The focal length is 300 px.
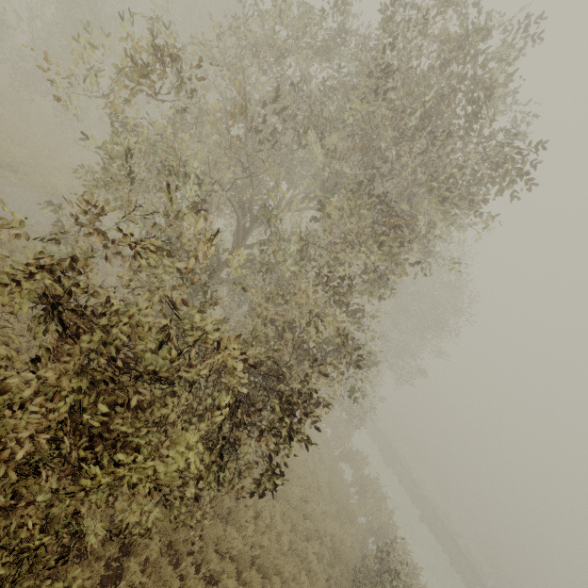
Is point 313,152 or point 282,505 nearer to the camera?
point 313,152

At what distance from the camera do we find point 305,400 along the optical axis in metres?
4.82

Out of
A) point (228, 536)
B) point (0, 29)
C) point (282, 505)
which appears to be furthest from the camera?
point (0, 29)

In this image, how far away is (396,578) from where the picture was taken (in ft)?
35.9

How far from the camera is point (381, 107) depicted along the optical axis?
4505 millimetres

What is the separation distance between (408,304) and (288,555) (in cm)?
1312

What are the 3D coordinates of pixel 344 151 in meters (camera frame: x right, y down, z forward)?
(1.26, -3.58, 7.58)

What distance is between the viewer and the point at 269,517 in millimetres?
10483

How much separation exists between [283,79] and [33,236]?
981 centimetres

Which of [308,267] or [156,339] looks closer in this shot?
[156,339]

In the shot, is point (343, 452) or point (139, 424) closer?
point (139, 424)

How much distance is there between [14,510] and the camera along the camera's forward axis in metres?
3.23

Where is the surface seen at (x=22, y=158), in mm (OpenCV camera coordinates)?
(-10959, -5457, 12155)

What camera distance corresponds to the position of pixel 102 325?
3.29 m

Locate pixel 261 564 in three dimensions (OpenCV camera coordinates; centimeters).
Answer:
(-99, 823, 911)

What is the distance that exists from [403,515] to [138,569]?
2984cm

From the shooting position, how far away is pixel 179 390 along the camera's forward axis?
4.02m

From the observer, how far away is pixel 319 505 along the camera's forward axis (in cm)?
1402

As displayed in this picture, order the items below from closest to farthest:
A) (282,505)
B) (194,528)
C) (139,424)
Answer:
(139,424), (194,528), (282,505)

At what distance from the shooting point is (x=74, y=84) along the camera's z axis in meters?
15.4

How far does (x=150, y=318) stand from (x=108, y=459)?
1.62m
